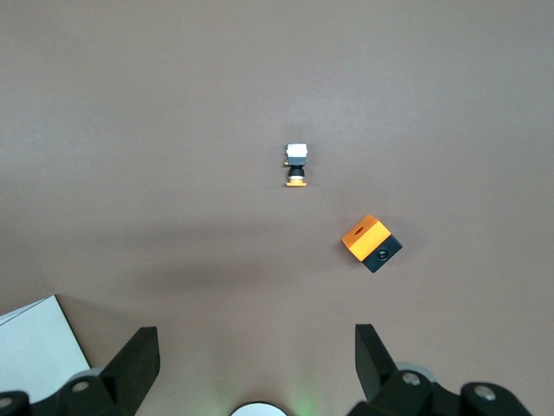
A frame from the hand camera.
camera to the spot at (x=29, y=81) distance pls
61.2 centimeters
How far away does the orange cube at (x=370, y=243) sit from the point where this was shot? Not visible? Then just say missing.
57.6 centimeters
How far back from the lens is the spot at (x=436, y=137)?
62.2 centimeters
